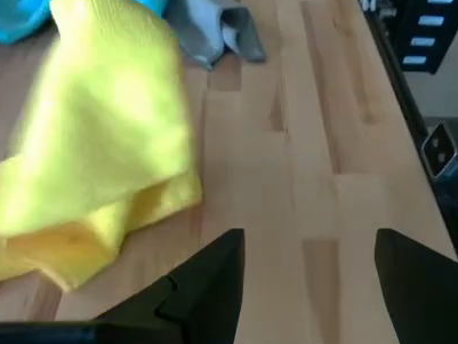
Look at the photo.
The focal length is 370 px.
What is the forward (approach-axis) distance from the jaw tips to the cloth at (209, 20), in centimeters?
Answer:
Approx. 40.2 cm.
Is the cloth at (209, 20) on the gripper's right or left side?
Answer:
My answer: left.
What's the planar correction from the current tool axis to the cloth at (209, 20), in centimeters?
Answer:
It's 10.2 cm to the left and 8.9 cm up in the gripper's frame.
